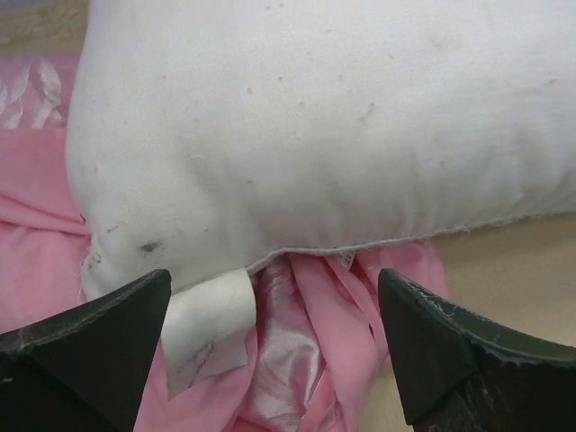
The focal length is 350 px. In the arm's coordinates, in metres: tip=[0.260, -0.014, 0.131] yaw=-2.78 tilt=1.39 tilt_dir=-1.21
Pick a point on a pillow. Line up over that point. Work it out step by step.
Pillow: at (253, 132)
Where the gripper would land: (280, 327)
Offset right in the picture ≈ -0.008 m
Offset up in the picture ≈ 0.053 m
Picture right, in the arm's axes = (cos(yaw), sin(yaw)) = (cos(-2.78), sin(-2.78)) = (-0.935, -0.354)
Picture up, in the arm's axes = (-sin(yaw), cos(yaw)) = (0.354, -0.935)
Move = offset right · picture right + offset up · picture up = -0.008 · (-0.935, -0.354) + 0.053 · (0.354, -0.935) = (0.026, -0.047) m
Goal = tip + move = (0.260, -0.014) + (0.026, -0.047) = (0.286, -0.061) m
Distance to move = √(0.026² + (-0.047)²) = 0.054 m
Lined up already (within 0.02 m)? 0.054 ≥ 0.02, so no
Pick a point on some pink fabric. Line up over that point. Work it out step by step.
Pink fabric: at (317, 342)
Where the gripper would land: (280, 327)
Offset right in the picture ≈ 0.022 m
Offset up in the picture ≈ -0.008 m
Picture right, in the arm's axes = (cos(yaw), sin(yaw)) = (cos(-2.78), sin(-2.78)) = (-0.935, -0.354)
Picture up, in the arm's axes = (-sin(yaw), cos(yaw)) = (0.354, -0.935)
Move = offset right · picture right + offset up · picture up = 0.022 · (-0.935, -0.354) + (-0.008) · (0.354, -0.935) = (-0.023, 0.000) m
Goal = tip + move = (0.260, -0.014) + (-0.023, 0.000) = (0.237, -0.014) m
Distance to move = √((-0.023)² + 0.000²) = 0.023 m
Lined up already (within 0.02 m)? 0.023 ≥ 0.02, so no
